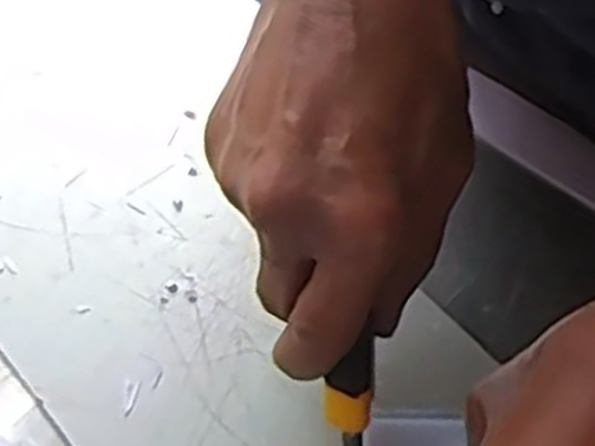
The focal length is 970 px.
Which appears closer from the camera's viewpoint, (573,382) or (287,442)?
(573,382)

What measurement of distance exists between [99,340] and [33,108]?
125 mm

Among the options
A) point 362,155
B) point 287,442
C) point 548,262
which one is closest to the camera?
point 362,155

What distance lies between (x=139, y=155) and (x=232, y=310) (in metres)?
0.088

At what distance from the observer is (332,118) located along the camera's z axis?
273 mm

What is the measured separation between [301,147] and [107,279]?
141 mm

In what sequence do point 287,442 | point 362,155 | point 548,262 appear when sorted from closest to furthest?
point 362,155 < point 287,442 < point 548,262

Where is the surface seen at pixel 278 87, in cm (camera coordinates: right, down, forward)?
(-0.6, -3.9, 28.2)

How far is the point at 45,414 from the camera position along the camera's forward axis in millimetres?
356

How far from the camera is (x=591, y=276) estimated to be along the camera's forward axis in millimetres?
386

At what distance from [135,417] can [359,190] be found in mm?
139

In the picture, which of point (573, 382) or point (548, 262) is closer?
point (573, 382)

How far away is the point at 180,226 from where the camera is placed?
398 millimetres

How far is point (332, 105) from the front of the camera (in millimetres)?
274

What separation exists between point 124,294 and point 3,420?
0.066m

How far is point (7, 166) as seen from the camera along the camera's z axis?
0.418 meters

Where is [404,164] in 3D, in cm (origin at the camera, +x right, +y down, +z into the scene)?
(3.0, -1.6, 27.0)

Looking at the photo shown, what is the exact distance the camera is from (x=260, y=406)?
355 mm

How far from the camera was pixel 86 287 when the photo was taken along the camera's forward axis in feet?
1.254

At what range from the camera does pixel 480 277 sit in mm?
383

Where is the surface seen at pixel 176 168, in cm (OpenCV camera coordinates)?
(-5.2, -2.3, 41.3)

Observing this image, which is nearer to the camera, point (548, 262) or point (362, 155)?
point (362, 155)

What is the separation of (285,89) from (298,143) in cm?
1.8
